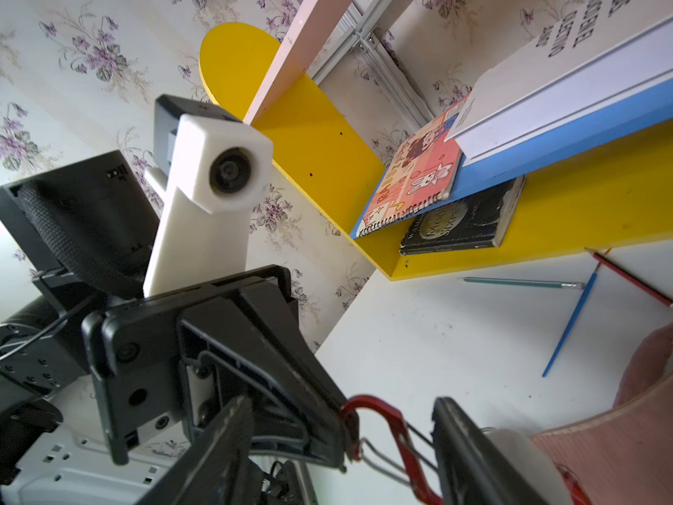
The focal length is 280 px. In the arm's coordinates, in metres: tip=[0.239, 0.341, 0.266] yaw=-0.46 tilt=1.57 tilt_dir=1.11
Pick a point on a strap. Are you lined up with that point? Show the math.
Strap: pixel (642, 374)
Where the gripper would land if lowered vertically: (341, 414)
Gap right in the image ≈ 0.107 m
Gap up in the image ≈ 0.102 m
Image right, in the arm's axes = (cos(yaw), sin(yaw)) = (cos(-0.46), sin(-0.46)) = (0.896, -0.444)
Image up, in the arm's axes = (-sin(yaw), cos(yaw)) = (0.444, 0.896)
Move = gap right × image right + gap up × image up = 0.107 × (0.896, -0.444) + 0.102 × (0.444, 0.896) = (0.141, 0.044) m
Goal = tip + move = (0.239, 0.341) + (0.141, 0.044) = (0.380, 0.385) m
Length of the move = √(0.141² + 0.044²) = 0.148 m
Lined up (within 0.02 m)? 0.148 ≥ 0.02, so no
